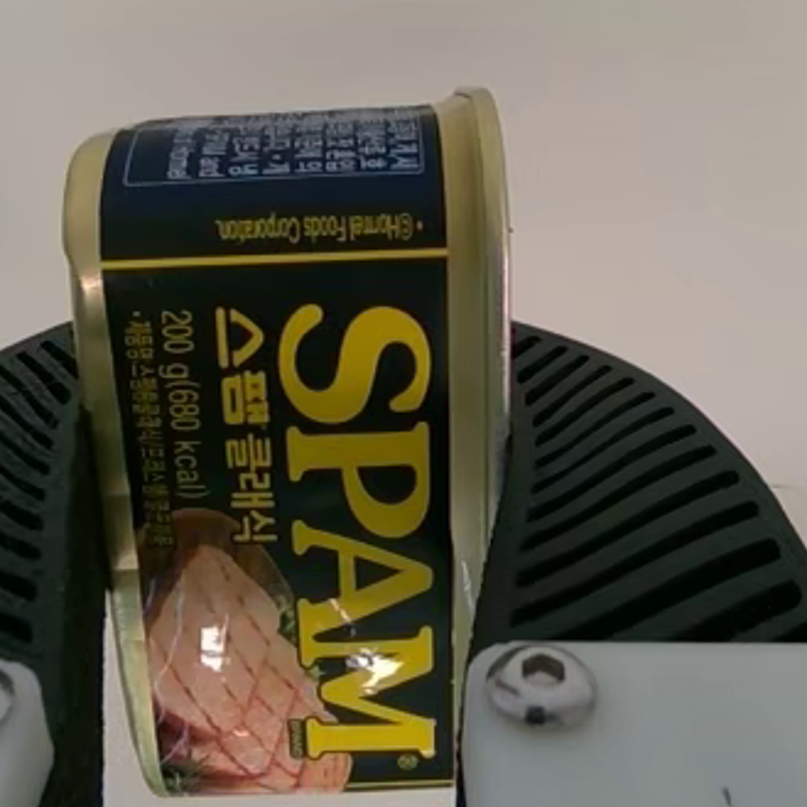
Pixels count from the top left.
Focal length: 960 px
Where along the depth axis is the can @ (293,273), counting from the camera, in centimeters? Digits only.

10.6

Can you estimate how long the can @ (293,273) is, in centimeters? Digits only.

8.5

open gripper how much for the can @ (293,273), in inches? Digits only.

1.9

